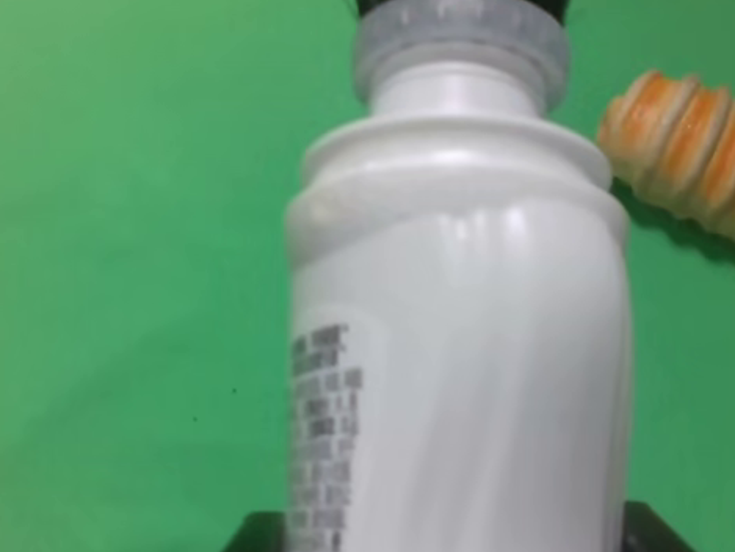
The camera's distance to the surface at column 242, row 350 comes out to 324 mm.
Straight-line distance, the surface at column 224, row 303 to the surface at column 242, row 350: 19 mm.
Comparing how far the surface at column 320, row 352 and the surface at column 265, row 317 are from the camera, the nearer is the surface at column 320, row 352.
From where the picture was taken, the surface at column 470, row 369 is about 89 mm away.
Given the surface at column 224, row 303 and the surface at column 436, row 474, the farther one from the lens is the surface at column 224, row 303.
